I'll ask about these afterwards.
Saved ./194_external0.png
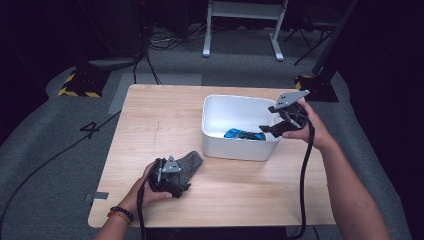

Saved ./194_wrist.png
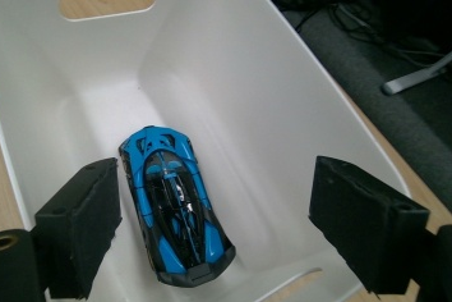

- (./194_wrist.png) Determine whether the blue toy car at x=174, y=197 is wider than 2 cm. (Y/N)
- Y
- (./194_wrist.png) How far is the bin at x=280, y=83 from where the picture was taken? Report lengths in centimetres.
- 22.3 cm
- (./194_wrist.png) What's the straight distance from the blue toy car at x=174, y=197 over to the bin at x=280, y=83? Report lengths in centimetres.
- 12.4 cm
